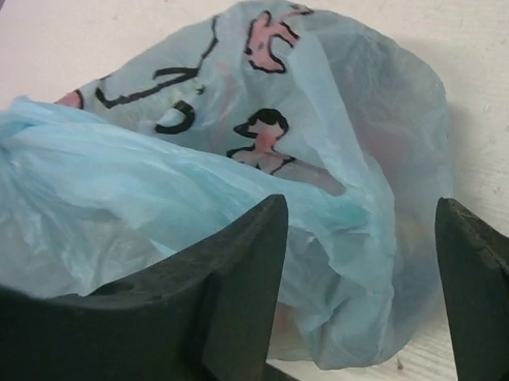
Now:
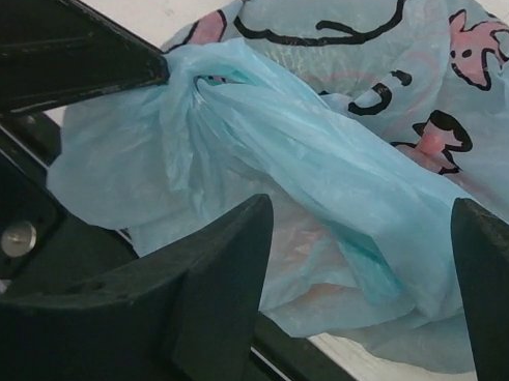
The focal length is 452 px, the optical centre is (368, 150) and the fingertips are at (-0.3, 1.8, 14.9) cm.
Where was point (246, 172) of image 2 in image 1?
[93, 215]
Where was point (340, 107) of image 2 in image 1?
[144, 130]
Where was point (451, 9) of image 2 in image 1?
[249, 15]
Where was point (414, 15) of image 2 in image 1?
[222, 33]
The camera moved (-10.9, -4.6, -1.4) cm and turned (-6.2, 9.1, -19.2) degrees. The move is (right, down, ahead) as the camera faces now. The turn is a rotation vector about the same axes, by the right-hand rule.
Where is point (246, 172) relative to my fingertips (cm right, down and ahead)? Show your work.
In image 1: (93, 215)
Lens distortion: small
Corrected for the turn = (93, 215) rotated by (6.2, -9.1, 19.2) degrees = (-15, 53)
Shift in x = -15 − 246 = -261 px
Pixels from centre = -15 − 368 = -383 px
Depth = (focal length × move right − pixels from centre × move ahead) ÷ shift = (452 × (-10.9) − (-383) × (-1.4)) ÷ (-261) = (-4926.8 − 536.2) ÷ (-261) = -5463 ÷ (-261) = 20.9 cm
Right of the camera = (x − centre x) × depth ÷ focal length = (246 − 368) × 20.9 ÷ 452 = -5.6 cm
Down from the camera = (y − centre y) × depth ÷ focal length = (172 − 150) × 20.9 ÷ 452 = 1.0 cm
Offset = (right, down, depth) − fingertips = (-5.6, 1.0, 20.9) − (-0.3, 1.8, 14.9) = (-5.3, -0.8, 6.0) cm
Would the fingertips close on that exact spot? no
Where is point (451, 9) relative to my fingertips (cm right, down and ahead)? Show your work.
In image 1: (249, 15)
Lens distortion: small
Corrected for the turn = (249, 15) rotated by (6.2, -9.1, 19.2) degrees = (228, -96)
Shift in x = 228 − 451 = -223 px
Pixels from centre = 228 − 368 = -140 px
Depth = (focal length × move right − pixels from centre × move ahead) ÷ shift = (452 × (-10.9) − (-140) × (-1.4)) ÷ (-223) = (-4926.8 − 196) ÷ (-223) = -5122.8 ÷ (-223) = 23.0 cm
Right of the camera = (x − centre x) × depth ÷ focal length = (451 − 368) × 23.0 ÷ 452 = 4.2 cm
Down from the camera = (y − centre y) × depth ÷ focal length = (9 − 150) × 23.0 ÷ 452 = -7.2 cm
Offset = (right, down, depth) − fingertips = (4.2, -7.2, 23.0) − (-0.3, 1.8, 14.9) = (4.5, -9.0, 8.1) cm
Would the fingertips close on that exact spot? no
